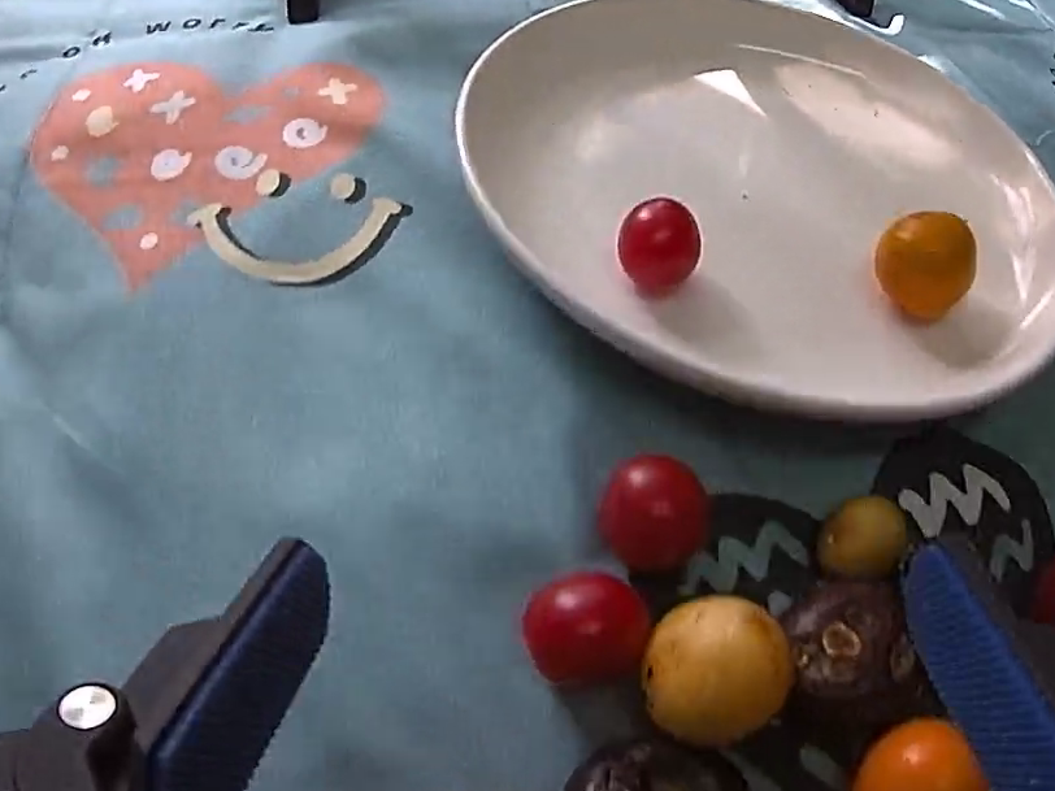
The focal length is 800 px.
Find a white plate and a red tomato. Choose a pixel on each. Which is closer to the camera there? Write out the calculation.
White plate: pixel (798, 131), depth ≈ 35.8 cm
Red tomato: pixel (654, 507), depth ≈ 20.4 cm
Compare the depths: 20.4 < 35.8
Closer: red tomato
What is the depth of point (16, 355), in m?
0.209
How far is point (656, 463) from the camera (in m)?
0.212
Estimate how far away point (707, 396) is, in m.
0.254
